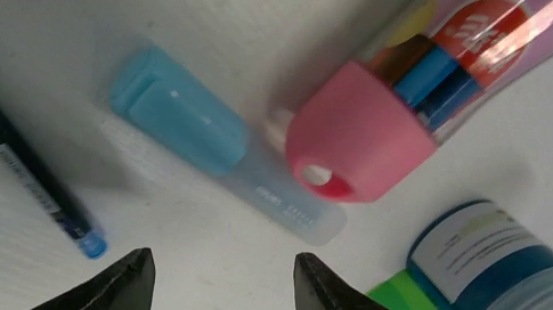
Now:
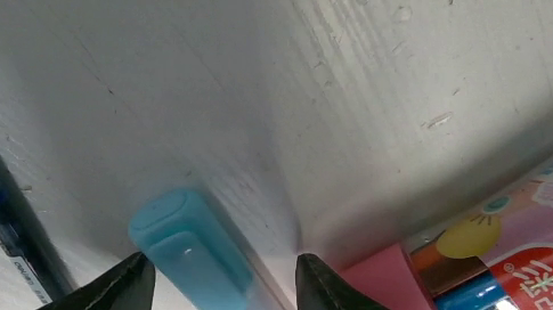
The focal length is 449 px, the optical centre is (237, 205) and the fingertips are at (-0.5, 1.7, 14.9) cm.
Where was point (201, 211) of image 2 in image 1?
[167, 62]
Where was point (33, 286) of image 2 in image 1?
[24, 180]
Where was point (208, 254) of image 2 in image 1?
[187, 100]
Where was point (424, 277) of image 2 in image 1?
[381, 74]
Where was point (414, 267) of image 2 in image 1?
[371, 70]
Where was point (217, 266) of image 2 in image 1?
[200, 116]
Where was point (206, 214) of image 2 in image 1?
[174, 64]
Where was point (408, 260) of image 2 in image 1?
[363, 65]
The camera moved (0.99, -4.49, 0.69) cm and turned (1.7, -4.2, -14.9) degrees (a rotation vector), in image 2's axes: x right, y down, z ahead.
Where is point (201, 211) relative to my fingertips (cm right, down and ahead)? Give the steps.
Same point in image 1: (167, 62)
Lens distortion: small
Without the rotation = (167, 62) rotated by (-1.7, 4.2, 14.9) degrees = (237, 68)
Parallax in y = 68 - 211 = -143 px
Pixels from centre = 68 - 205 = -137 px
Depth = (focal length * move down - pixels from centre * move ahead) / parallax = (449 * (-4.49) - (-137) * 0.69) / (-143) = (-2016.01 - (-94.53)) / (-143) = -1921.48 / (-143) = 13.4 cm
Right of the camera = (x - centre x) * depth / focal length = (201 - 237) * 13.4 / 449 = -1.1 cm
Down from the camera = (y - centre y) * depth / focal length = (211 - 205) * 13.4 / 449 = 0.2 cm
Offset = (right, down, depth) - fingertips = (-1.1, 0.2, 13.4) - (-0.5, 1.7, 14.9) = (-0.6, -1.5, -1.5) cm
If I closed now, would that point be between the fingertips? no
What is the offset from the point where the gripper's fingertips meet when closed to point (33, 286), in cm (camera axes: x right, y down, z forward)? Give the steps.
Same point in image 1: (24, 180)
Lens distortion: small
Without the rotation = (24, 180) rotated by (-1.7, 4.2, 14.9) degrees = (75, 146)
Parallax in y = 146 - 286 = -140 px
Pixels from centre = 146 - 205 = -59 px
Depth = (focal length * move down - pixels from centre * move ahead) / parallax = (449 * (-4.49) - (-59) * 0.69) / (-140) = (-2016.01 - (-40.71)) / (-140) = -1975.3 / (-140) = 14.1 cm
Right of the camera = (x - centre x) * depth / focal length = (33 - 237) * 14.1 / 449 = -6.4 cm
Down from the camera = (y - centre y) * depth / focal length = (286 - 205) * 14.1 / 449 = 2.5 cm
Offset = (right, down, depth) - fingertips = (-6.4, 2.5, 14.1) - (-0.5, 1.7, 14.9) = (-5.9, 0.8, -0.8) cm
If I closed now, would that point be between the fingertips? no
